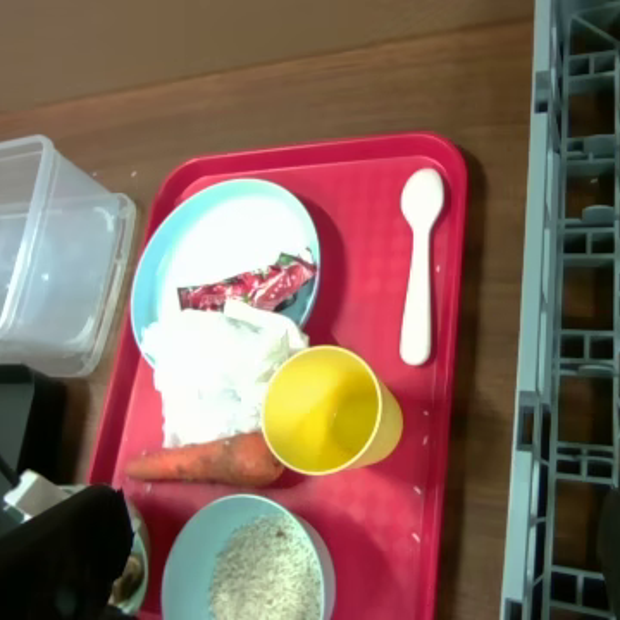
The lateral offset of the carrot seen at column 236, row 462 from the gripper fingertips is 87 millimetres to the left.
The yellow cup seen at column 333, row 419 lies roughly 304 millimetres from the fingertips.
Compared with the fingertips, the red tray seen at column 371, row 507 sits off to the side by 6 millimetres to the right.
With respect to the gripper tips, the lateral displacement of the pale blue bowl seen at column 221, row 198 is 128 millimetres to the left.
Only counting the approach direction, the pale blue bowl seen at column 221, row 198 is forward of the fingertip plane by 428 millimetres.
Along the tool axis, the carrot seen at column 236, row 462 sits beyond the tool tip by 237 millimetres.
In the gripper's forward direction, the gap from the tips to the red tray seen at column 371, row 507 measures 220 millimetres.
